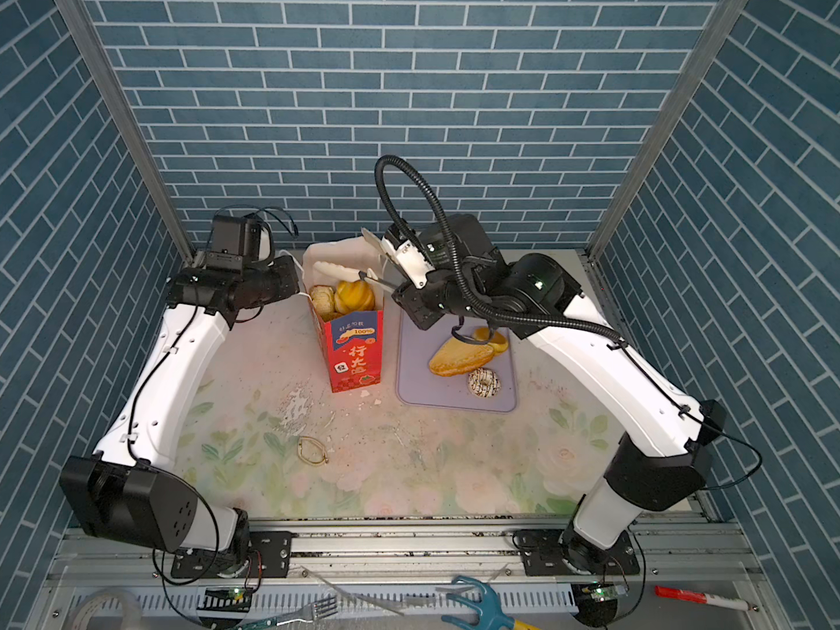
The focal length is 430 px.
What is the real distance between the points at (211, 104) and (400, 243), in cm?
65.2
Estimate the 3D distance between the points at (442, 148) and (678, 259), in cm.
58.0
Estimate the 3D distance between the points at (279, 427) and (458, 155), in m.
0.757
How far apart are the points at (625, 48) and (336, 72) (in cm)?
59.0
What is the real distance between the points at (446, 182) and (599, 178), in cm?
39.0
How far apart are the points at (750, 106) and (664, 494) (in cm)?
72.9
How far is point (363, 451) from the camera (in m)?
0.875
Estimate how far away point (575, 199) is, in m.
1.150
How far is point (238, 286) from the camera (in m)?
0.536
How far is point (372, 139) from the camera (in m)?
1.011
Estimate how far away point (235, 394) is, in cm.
95.7
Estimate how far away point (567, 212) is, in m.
1.190
